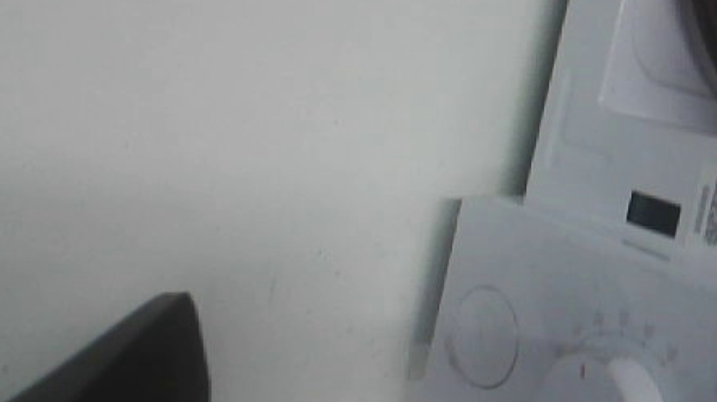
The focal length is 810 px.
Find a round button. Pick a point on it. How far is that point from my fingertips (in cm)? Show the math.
Where the fingertips would meet: pixel (464, 339), depth ≈ 12.0 cm
Round button: pixel (485, 328), depth ≈ 29.9 cm
Ahead = object depth − fingertip depth = 29.9 − 12.0 = 17.9 cm
Right of the fingertips ≈ 0.8 cm
Down from the fingertips ≈ 4.2 cm
Distance = √(ahead² + right² + down²) = √(17.9² + 0.8² + 4.2²) = 18.4 cm
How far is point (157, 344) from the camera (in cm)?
10.5
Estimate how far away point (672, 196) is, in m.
0.256
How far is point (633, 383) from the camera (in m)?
0.245
